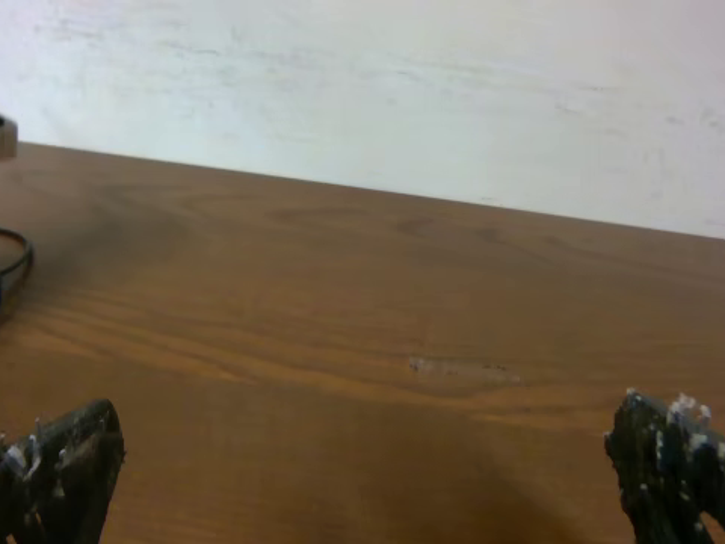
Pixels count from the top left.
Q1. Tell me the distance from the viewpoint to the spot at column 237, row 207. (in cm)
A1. Approximately 53.5 cm.

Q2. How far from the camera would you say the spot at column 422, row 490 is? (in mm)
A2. Approximately 270 mm.

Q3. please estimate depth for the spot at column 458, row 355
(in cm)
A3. Approximately 36.7 cm.

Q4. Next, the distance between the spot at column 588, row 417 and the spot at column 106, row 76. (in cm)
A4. Approximately 61.4 cm.

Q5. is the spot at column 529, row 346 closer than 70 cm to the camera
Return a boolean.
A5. True

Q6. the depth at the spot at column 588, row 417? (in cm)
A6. Approximately 32.9 cm.

